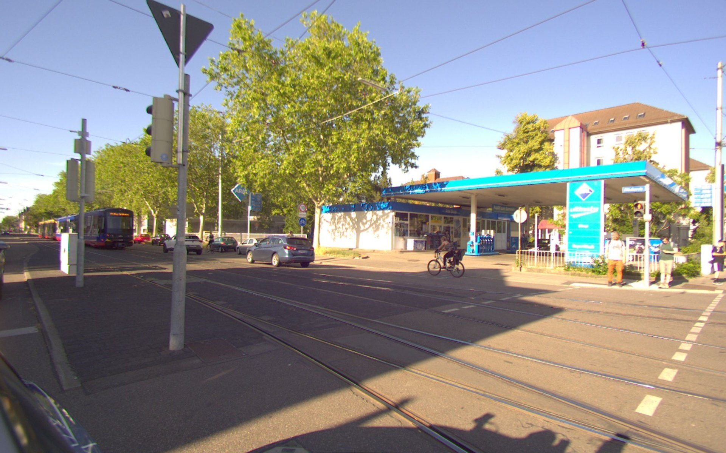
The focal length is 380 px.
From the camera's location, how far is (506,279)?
585 inches

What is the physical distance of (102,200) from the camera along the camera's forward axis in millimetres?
74110

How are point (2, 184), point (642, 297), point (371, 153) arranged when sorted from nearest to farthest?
point (642, 297) < point (371, 153) < point (2, 184)

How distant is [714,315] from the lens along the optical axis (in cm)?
745

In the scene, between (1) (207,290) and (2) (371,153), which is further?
(2) (371,153)

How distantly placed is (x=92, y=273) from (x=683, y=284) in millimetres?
21346

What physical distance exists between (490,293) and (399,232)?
20.7 m

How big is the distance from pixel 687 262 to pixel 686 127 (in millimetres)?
50755

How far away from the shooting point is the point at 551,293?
33.8 ft

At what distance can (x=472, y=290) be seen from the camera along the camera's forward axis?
10533mm

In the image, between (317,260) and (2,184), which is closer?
(317,260)

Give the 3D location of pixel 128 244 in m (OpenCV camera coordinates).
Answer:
(-19.01, 1.51, 31.38)

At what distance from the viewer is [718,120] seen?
73.0 feet

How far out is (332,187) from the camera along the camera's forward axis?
26385 millimetres

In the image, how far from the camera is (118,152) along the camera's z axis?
52.9 metres

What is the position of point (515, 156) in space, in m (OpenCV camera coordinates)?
(23.10, -9.80, 55.21)

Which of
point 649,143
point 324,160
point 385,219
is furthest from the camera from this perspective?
point 649,143

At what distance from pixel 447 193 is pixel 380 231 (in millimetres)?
6182

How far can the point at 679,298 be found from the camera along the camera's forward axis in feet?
33.1

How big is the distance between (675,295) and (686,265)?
18.2 feet

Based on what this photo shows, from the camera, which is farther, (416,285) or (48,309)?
(416,285)

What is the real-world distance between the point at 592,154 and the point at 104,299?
6430 centimetres

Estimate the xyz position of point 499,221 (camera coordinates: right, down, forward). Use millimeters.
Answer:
(16062, -457, 42706)
